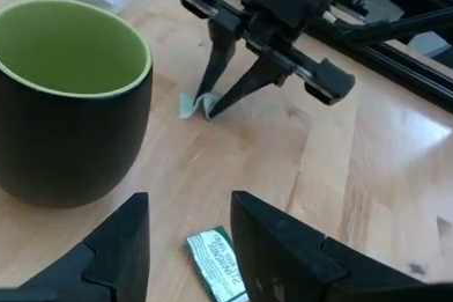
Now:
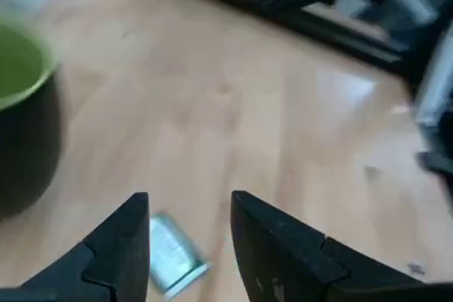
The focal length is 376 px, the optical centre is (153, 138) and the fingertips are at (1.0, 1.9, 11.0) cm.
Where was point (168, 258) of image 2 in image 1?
[223, 274]
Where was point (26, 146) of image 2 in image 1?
[112, 141]
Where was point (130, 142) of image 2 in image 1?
[196, 153]
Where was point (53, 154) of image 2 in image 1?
[133, 153]
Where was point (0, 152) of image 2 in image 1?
[89, 143]
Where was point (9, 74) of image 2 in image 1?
[105, 71]
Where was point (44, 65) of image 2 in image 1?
[142, 65]
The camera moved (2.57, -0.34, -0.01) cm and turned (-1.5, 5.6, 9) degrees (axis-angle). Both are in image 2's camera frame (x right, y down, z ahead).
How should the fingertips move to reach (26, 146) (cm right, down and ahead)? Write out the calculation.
Match in image 1: (112, 141)
Lens distortion: small
Without the rotation = (112, 141) rotated by (1.5, -5.6, -9) degrees = (75, 141)
Parallax in x = 75 - 26 = 49 px
Pixels from centre = 75 - 153 = -78 px
Depth = (focal length * move right - pixels from centre * move ahead) / parallax = (376 * 2.57 - (-78) * (-0.01)) / 49 = (966.32 - 0.78) / 49 = 965.54 / 49 = 19.7 cm
Right of the camera = (x - centre x) * depth / focal length = (26 - 153) * 19.7 / 376 = -6.7 cm
Down from the camera = (y - centre y) * depth / focal length = (146 - 138) * 19.7 / 376 = 0.4 cm
From the fingertips = (right, down, depth) - fingertips = (-6.7, 0.4, 19.7) - (1.0, 1.9, 11.0) = (-7.7, -1.5, 8.7) cm
If I closed now, would that point be between the fingertips? no
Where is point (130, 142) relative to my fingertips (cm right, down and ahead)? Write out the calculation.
Match in image 1: (196, 153)
Lens distortion: small
Without the rotation = (196, 153) rotated by (1.5, -5.6, -9) degrees = (160, 139)
Parallax in x = 160 - 130 = 30 px
Pixels from centre = 160 - 153 = 7 px
Depth = (focal length * move right - pixels from centre * move ahead) / parallax = (376 * 2.57 - 7 * (-0.01)) / 30 = (966.32 - (-0.07)) / 30 = 966.39 / 30 = 32.2 cm
Right of the camera = (x - centre x) * depth / focal length = (130 - 153) * 32.2 / 376 = -2.0 cm
Down from the camera = (y - centre y) * depth / focal length = (142 - 138) * 32.2 / 376 = 0.3 cm
From the fingertips = (right, down, depth) - fingertips = (-2.0, 0.3, 32.2) - (1.0, 1.9, 11.0) = (-3.0, -1.6, 21.2) cm
If I closed now, would that point be between the fingertips? no
